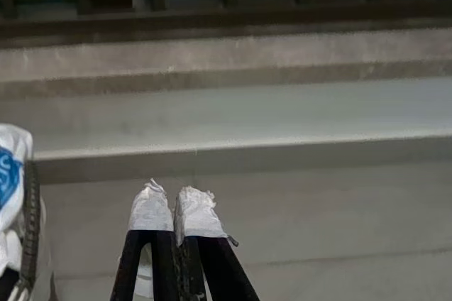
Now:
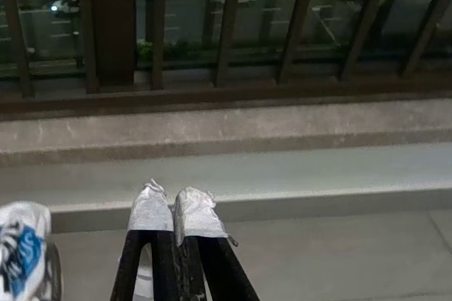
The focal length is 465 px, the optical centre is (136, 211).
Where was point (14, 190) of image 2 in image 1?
out of view
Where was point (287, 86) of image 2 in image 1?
[309, 7]
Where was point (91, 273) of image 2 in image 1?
[85, 227]
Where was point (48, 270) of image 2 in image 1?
[28, 200]
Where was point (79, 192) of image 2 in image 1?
[70, 136]
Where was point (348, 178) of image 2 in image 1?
[373, 121]
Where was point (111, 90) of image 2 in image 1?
[106, 12]
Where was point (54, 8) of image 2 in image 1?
out of view
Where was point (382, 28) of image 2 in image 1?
out of view
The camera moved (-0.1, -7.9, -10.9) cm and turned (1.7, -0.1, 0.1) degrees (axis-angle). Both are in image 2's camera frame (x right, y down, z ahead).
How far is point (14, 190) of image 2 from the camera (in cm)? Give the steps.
Same point in image 1: out of view, so can't triangulate
Depth by eye ≈ 101.1 cm
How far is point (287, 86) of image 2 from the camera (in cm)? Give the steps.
Same point in image 1: (309, 7)
Lens distortion: small
With the camera's turn undone = (309, 7) rotated by (-1.7, 0.1, -0.1) degrees = (307, 23)
Shift in y = 23 - 86 = -63 px
Pixels from centre = 23 - 211 = -188 px
Depth = (focal length × move down - pixels from centre × move ahead) / shift = (465 × (-7.9) - (-188) × (-10.9)) / (-63) = (-3673.5 - 2049.2) / (-63) = -5722.7 / (-63) = 90.8 cm
